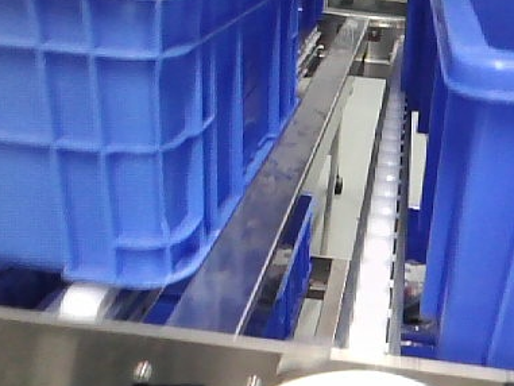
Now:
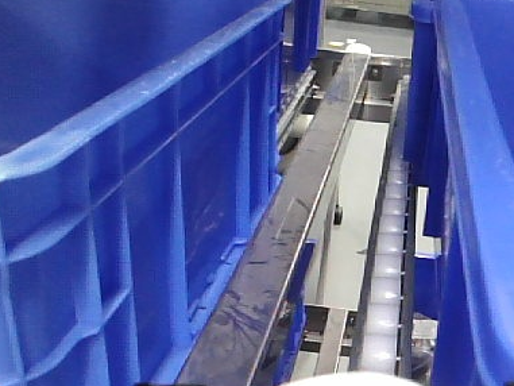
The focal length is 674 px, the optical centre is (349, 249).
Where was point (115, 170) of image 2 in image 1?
[210, 25]
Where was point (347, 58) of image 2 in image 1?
[349, 19]
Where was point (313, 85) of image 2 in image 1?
[319, 45]
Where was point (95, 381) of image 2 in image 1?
[193, 174]
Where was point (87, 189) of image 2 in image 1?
[198, 28]
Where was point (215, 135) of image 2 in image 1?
[258, 36]
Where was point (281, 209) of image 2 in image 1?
[303, 115]
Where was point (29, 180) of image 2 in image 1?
[173, 7]
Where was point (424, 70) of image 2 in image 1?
[417, 10]
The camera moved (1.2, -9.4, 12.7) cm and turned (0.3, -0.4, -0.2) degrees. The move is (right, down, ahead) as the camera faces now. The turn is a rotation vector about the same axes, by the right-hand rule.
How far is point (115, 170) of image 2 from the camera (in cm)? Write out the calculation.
In image 1: (210, 25)
Lens distortion: small
Corrected for the turn = (210, 25) rotated by (-0.3, 0.4, 0.2) degrees = (216, 29)
Parallax in y = 29 - 170 = -141 px
Pixels from centre = 29 - 249 = -220 px
Depth = (focal length · move down - pixels from centre · move ahead) / parallax = (674 · (-9.4) - (-220) · 12.7) / (-141) = (-6335.6 - (-2794)) / (-141) = -3541.6 / (-141) = 25.1 cm
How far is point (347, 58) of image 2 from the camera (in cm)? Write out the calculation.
In image 1: (349, 19)
Lens distortion: small
Corrected for the turn = (349, 19) rotated by (-0.3, 0.4, 0.2) degrees = (354, 23)
Parallax in y = 23 - 58 = -35 px
Pixels from centre = 23 - 249 = -226 px
Depth = (focal length · move down - pixels from centre · move ahead) / parallax = (674 · (-9.4) - (-226) · 12.7) / (-35) = (-6335.6 - (-2870.2)) / (-35) = -3465.4 / (-35) = 99.0 cm
